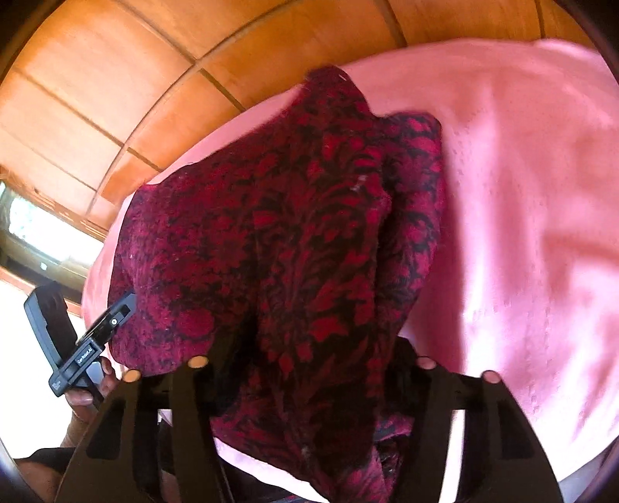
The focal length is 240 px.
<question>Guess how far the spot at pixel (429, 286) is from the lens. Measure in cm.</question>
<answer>13.1 cm</answer>
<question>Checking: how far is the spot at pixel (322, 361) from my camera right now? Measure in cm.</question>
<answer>8.2 cm</answer>
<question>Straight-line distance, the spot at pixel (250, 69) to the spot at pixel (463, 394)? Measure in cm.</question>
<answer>51.4 cm</answer>
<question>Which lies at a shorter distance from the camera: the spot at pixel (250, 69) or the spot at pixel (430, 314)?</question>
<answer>the spot at pixel (430, 314)</answer>
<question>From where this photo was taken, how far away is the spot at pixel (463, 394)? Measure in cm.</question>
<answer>6.3 cm</answer>
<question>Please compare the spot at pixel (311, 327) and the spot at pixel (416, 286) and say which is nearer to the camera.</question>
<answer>the spot at pixel (311, 327)</answer>
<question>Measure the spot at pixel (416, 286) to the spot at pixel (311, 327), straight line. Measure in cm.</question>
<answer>6.2 cm</answer>
